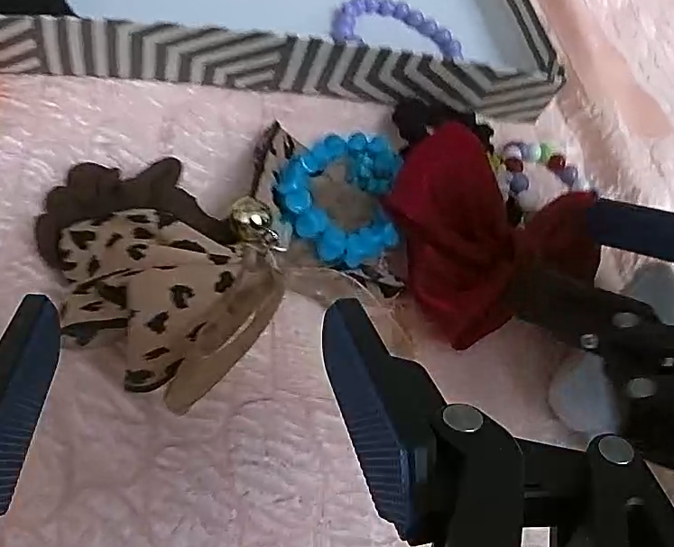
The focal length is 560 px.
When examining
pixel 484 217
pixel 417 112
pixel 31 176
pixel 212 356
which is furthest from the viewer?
pixel 417 112

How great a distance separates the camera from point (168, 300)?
0.133 meters

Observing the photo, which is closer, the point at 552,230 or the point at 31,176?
the point at 31,176

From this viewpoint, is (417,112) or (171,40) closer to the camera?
(171,40)

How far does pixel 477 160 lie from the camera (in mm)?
207

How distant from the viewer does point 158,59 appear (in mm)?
206

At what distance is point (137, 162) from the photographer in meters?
0.199

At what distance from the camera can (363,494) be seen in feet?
0.572

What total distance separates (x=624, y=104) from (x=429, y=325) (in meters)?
0.230

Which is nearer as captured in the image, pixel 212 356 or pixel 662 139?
pixel 212 356

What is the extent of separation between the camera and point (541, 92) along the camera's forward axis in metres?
0.257

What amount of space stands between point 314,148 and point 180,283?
0.107 m

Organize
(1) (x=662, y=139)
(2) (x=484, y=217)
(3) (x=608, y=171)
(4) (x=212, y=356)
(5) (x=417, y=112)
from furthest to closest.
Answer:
1. (1) (x=662, y=139)
2. (3) (x=608, y=171)
3. (5) (x=417, y=112)
4. (2) (x=484, y=217)
5. (4) (x=212, y=356)

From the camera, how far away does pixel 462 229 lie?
0.672 feet

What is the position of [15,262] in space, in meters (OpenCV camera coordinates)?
(-0.108, -0.001, 0.167)

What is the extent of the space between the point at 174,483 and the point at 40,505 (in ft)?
0.136

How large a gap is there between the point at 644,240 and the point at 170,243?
17.7 cm

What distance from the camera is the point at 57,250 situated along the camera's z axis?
16.3cm

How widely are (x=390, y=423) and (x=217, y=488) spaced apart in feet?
0.315

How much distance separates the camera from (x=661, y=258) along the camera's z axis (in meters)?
0.194

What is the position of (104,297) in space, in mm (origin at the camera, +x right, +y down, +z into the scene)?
(-63, 8, 144)

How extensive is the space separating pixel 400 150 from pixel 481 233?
0.191 ft

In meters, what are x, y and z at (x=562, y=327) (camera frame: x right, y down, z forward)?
(0.072, 0.019, 0.165)
